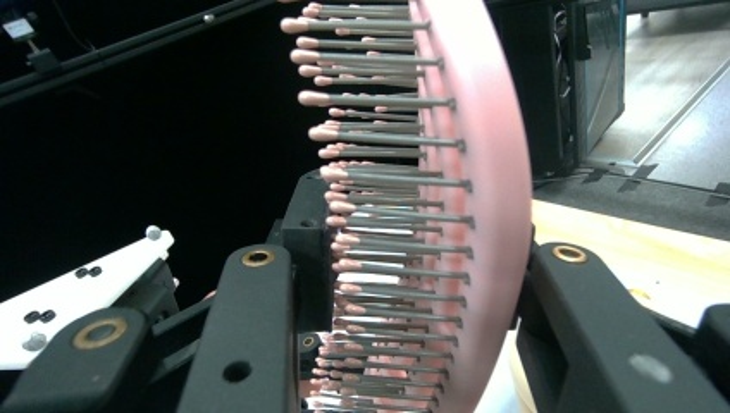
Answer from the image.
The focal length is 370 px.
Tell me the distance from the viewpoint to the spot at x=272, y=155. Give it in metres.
about 1.194 m
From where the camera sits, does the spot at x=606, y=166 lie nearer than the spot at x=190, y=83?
no
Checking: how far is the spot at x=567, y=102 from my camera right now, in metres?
about 1.454 m
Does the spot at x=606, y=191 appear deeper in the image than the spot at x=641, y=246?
yes
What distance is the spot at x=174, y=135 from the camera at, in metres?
about 1.020 m
